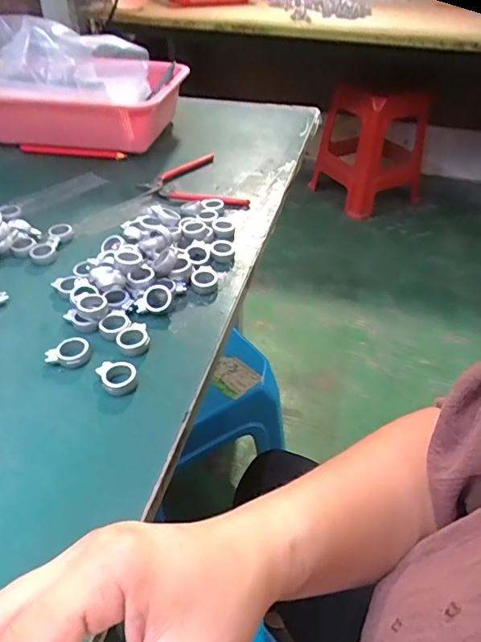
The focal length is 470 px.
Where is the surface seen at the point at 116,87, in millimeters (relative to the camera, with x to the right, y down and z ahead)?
(-187, -352, 710)

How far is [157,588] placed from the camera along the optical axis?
0.550 feet

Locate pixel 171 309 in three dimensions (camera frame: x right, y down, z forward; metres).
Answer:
(-0.062, -0.011, 0.425)

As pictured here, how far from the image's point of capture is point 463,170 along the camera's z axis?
2137 millimetres

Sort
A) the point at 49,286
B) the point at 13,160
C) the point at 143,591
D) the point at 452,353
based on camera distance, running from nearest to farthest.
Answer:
the point at 143,591 < the point at 49,286 < the point at 13,160 < the point at 452,353

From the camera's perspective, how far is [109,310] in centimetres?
41.3

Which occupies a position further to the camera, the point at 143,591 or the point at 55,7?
the point at 55,7

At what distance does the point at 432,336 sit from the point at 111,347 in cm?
131.3

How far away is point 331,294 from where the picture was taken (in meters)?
1.613

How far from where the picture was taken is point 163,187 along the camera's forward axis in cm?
59.6

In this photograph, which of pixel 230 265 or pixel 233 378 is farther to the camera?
pixel 233 378

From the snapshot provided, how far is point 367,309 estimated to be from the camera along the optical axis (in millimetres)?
1558

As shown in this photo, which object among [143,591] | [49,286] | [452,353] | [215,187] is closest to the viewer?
[143,591]

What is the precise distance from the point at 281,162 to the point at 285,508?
1.744 feet

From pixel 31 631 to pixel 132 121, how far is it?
23.88 inches

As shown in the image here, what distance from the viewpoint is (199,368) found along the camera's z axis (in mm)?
374

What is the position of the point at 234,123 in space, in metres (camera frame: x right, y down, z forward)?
(-0.010, -0.321, 0.767)

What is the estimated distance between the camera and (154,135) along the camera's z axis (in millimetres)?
675

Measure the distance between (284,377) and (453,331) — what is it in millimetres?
610

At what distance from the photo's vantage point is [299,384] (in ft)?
4.268

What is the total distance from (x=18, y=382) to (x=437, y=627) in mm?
313

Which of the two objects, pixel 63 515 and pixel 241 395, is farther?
pixel 241 395

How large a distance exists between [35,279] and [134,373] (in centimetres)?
17.9
